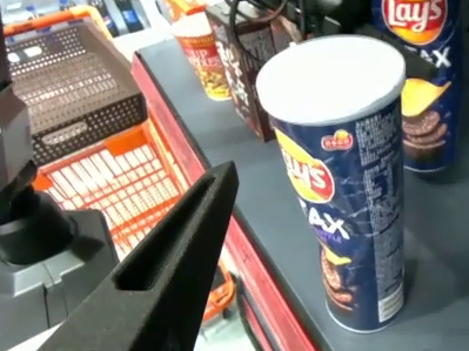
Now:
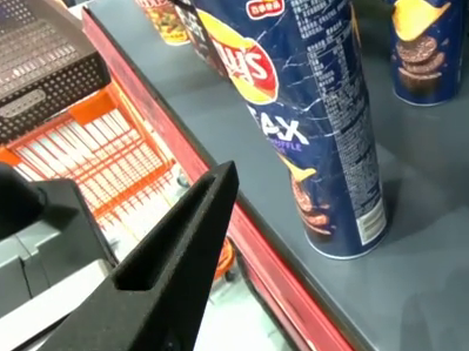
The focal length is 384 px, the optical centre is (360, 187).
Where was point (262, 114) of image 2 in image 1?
[312, 208]
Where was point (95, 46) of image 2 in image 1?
[141, 88]
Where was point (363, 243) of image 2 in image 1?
[381, 320]
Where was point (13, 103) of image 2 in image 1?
[57, 132]
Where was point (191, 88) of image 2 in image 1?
[227, 142]
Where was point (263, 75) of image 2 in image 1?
[322, 186]
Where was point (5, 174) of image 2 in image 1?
[45, 204]
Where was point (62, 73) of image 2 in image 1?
[107, 109]
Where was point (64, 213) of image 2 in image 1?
[91, 244]
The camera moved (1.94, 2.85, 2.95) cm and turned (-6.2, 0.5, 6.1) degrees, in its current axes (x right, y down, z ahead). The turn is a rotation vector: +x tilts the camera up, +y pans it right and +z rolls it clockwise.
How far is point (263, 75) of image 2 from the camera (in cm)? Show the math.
In image 1: (322, 186)
Lens distortion: small
Without the rotation = (322, 186) rotated by (6.2, -0.5, -6.1) degrees = (316, 149)
Parallax in y = 149 − 75 = 74 px
Pixels from centre = 149 − 187 = -38 px
Depth = (focal length × move down − pixels from centre × move ahead) ÷ parallax = (384 × 2.85 − (-38) × 2.95) ÷ 74 = (1094.4 − (-112.1)) ÷ 74 = 1206.5 ÷ 74 = 16.3 cm
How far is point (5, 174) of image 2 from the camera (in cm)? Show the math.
In image 1: (45, 204)
Lens distortion: small
Without the rotation = (45, 204) rotated by (6.2, -0.5, -6.1) degrees = (42, 196)
Parallax in x = 42 − 5 = 37 px
Pixels from centre = 42 − 360 = -318 px
Depth = (focal length × move right − pixels from centre × move ahead) ÷ parallax = (384 × 1.94 − (-318) × 2.95) ÷ 37 = (744.96 − (-938.1)) ÷ 37 = 1683.06 ÷ 37 = 45.5 cm
